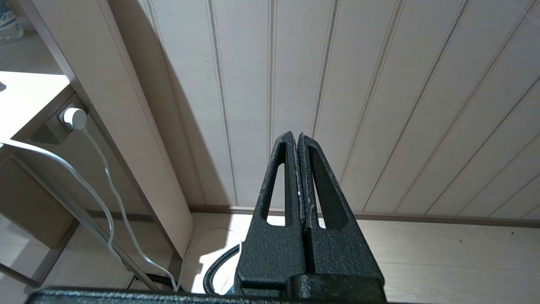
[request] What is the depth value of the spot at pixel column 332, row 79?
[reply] ~24.3 in
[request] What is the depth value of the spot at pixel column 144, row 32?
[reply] ~21.4 in
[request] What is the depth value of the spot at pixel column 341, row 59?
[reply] ~22.8 in
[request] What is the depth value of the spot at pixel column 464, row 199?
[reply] ~37.8 in
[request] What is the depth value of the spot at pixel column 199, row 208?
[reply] ~41.0 in
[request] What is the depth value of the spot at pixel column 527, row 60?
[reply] ~22.2 in
